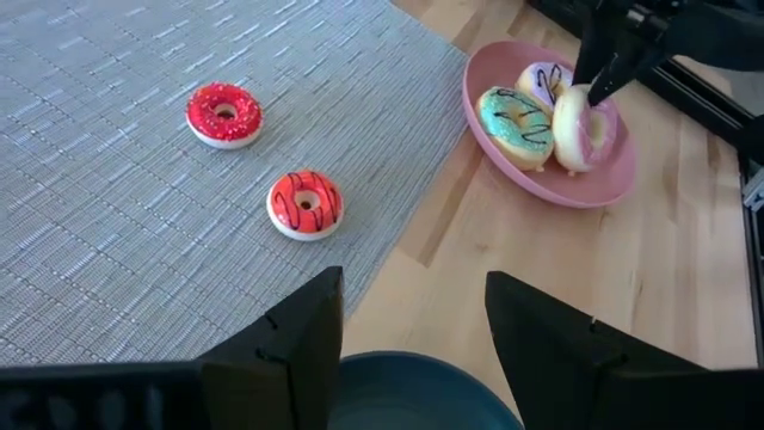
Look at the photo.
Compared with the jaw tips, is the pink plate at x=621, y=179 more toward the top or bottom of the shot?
The pink plate at x=621, y=179 is closer to the top edge than the jaw tips.

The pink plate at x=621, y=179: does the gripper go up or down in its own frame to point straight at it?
It's down.

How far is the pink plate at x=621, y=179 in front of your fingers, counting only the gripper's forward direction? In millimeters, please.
About 287 millimeters, forward only.

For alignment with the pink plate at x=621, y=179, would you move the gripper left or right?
That's right.

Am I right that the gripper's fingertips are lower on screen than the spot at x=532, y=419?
No.

